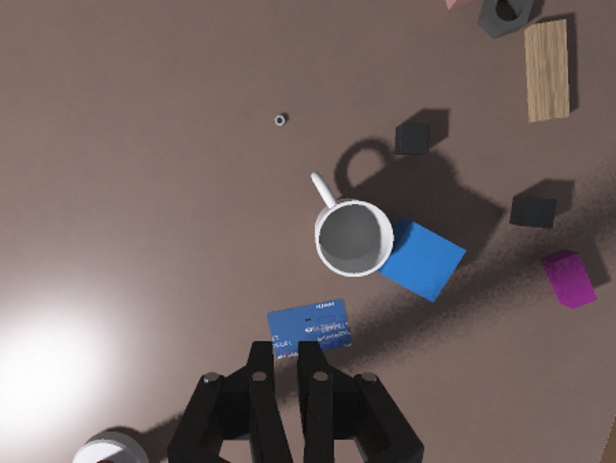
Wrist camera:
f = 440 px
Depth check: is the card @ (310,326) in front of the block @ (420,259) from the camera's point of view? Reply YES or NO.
NO
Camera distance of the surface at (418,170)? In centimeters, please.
47.3 cm
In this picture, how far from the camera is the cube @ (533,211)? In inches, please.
17.7 in
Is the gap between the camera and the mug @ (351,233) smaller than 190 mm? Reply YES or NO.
NO
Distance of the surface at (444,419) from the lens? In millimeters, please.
501 mm
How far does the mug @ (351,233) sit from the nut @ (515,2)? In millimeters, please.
266 mm
